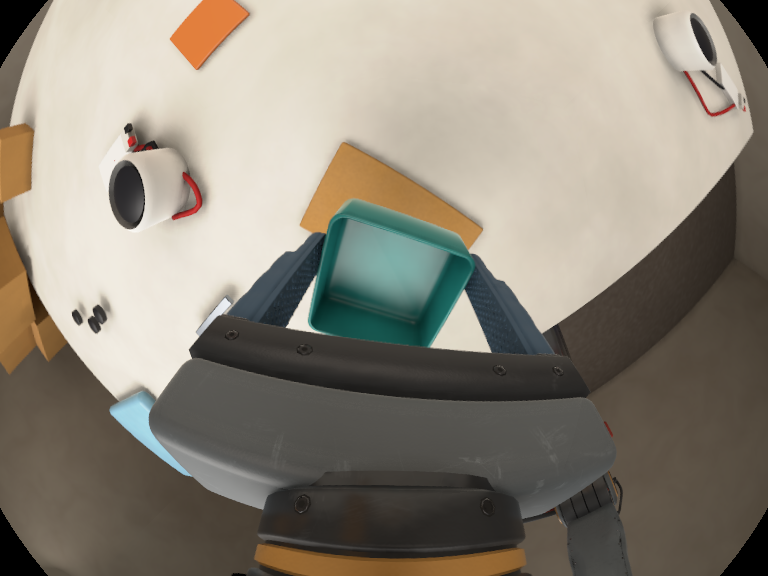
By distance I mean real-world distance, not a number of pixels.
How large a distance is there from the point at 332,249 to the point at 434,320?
0.10 metres

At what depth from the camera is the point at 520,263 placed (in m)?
0.37

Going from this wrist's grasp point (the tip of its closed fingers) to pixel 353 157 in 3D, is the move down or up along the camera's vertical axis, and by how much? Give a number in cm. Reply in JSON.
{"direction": "up", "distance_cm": 13.7}

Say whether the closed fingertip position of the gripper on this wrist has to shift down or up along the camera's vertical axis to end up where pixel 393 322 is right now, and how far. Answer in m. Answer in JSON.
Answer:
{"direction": "down", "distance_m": 0.058}

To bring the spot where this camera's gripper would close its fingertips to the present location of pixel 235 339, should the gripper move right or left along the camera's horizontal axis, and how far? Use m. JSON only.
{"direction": "left", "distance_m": 0.053}

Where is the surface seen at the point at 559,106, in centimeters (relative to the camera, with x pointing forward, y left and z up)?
(25.2, -24.3, 25.2)

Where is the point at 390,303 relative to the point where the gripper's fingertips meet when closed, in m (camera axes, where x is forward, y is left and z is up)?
(0.047, 0.003, -0.040)

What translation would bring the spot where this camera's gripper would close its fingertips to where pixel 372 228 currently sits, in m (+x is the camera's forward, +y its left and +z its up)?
(0.009, 0.018, 0.024)

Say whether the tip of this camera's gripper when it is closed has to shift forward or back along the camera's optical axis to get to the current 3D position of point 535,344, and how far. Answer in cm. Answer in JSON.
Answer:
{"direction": "back", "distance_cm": 10.3}

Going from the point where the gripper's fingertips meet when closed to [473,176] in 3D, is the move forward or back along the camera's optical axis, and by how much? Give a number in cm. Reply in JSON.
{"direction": "forward", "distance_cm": 10.8}

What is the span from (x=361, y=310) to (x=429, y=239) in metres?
0.11

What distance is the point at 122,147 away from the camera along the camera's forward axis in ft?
0.85

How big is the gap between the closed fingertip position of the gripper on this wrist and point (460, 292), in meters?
0.06

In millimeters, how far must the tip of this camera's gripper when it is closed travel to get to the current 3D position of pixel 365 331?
72

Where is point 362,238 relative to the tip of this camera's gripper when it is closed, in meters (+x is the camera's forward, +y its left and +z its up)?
(0.014, 0.027, 0.017)

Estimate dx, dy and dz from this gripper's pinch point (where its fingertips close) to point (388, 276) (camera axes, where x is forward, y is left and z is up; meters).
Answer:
(0.031, 0.005, -0.015)

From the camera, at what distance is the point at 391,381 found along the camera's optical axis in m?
0.07

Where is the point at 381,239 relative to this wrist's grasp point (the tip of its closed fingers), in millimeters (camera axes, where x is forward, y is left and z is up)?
(13, 11, 16)

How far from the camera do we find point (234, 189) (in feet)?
1.08

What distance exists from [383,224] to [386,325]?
0.363 ft
